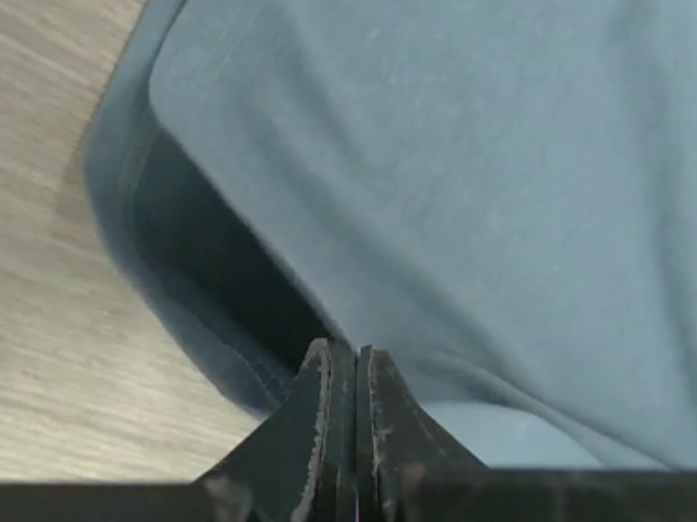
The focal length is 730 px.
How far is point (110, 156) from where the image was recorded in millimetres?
250

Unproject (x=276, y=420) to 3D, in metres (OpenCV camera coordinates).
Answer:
(-0.010, 0.022, 0.101)

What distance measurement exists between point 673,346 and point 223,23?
0.296 m

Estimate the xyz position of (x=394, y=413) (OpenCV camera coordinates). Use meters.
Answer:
(0.007, 0.022, 0.104)

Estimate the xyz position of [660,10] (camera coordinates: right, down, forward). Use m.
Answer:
(0.165, -0.133, 0.381)

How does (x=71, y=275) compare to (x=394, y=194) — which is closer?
(x=71, y=275)

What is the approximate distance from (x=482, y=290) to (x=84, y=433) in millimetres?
177

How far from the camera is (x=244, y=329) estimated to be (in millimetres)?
277

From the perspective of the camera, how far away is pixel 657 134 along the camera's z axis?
38.5 cm

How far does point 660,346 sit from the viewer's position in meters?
0.396

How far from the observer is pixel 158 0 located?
25.4 cm

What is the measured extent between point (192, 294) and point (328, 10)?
4.79 inches

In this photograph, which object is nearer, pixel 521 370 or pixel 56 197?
pixel 56 197

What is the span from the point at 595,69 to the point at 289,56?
16.7 centimetres

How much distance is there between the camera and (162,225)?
0.852 feet

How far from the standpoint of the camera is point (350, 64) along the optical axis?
11.50 inches

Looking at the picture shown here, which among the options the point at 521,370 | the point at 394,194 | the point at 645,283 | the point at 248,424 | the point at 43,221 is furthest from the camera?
the point at 645,283

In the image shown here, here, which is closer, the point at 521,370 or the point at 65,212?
the point at 65,212

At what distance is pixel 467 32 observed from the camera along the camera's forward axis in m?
0.320

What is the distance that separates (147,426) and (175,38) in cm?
13.8

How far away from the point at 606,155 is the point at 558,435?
0.143 meters

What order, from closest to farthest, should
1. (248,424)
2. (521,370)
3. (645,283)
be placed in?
(248,424) < (521,370) < (645,283)

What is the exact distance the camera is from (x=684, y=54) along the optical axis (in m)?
0.392
